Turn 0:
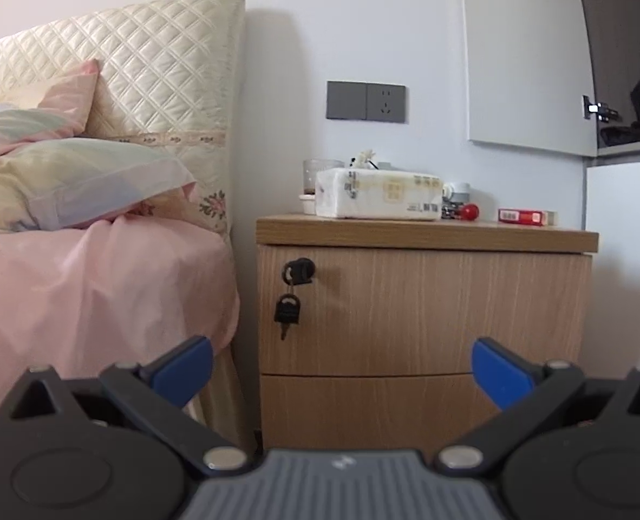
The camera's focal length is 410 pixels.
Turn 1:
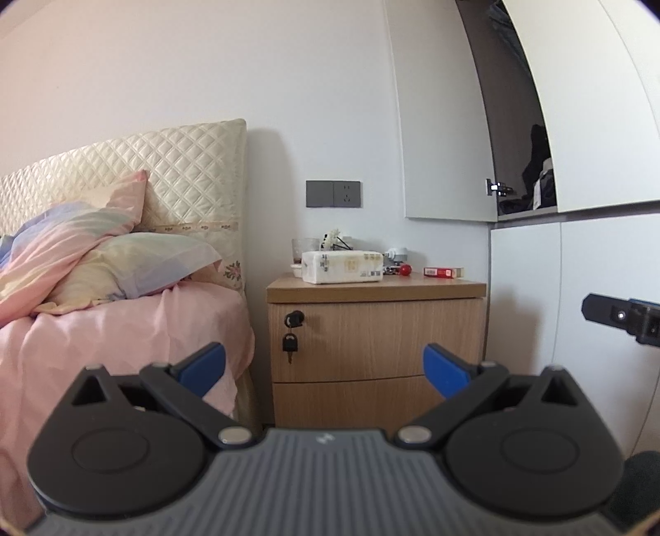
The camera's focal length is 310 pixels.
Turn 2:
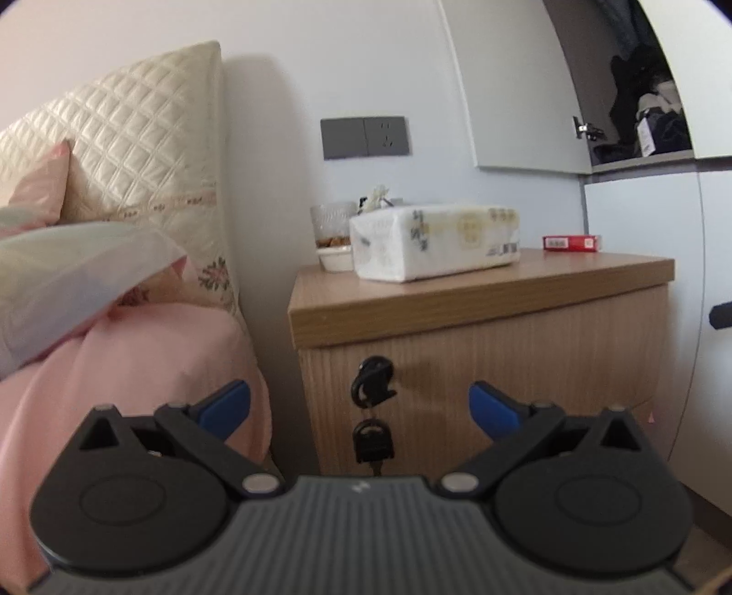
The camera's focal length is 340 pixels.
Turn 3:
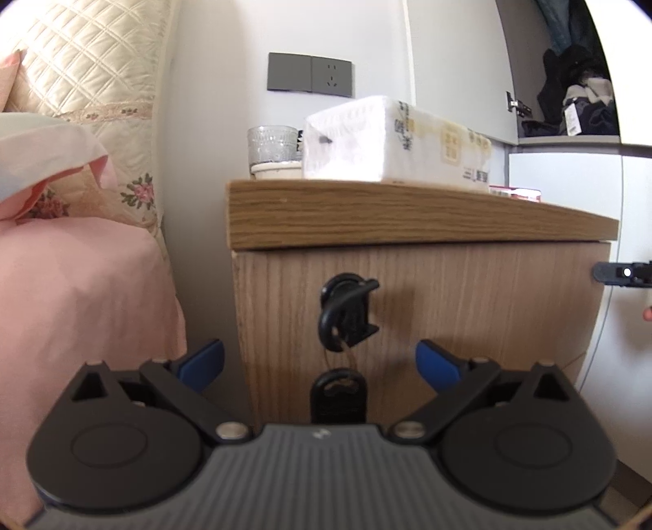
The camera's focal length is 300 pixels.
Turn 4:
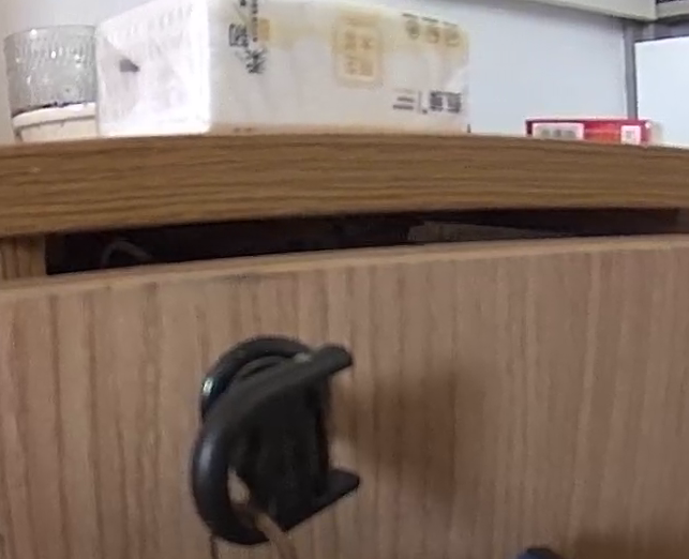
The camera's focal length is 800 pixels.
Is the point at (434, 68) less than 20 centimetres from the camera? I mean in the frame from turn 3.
No.
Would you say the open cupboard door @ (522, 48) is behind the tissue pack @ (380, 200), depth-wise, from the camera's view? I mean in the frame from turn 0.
Yes.
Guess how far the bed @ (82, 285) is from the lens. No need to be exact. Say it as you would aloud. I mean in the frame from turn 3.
Fourteen centimetres.
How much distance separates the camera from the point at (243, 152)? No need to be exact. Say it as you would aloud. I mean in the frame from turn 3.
Forty-nine centimetres.
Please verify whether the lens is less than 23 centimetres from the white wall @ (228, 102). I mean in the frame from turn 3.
No.
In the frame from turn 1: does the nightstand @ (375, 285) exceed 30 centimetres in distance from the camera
Yes.
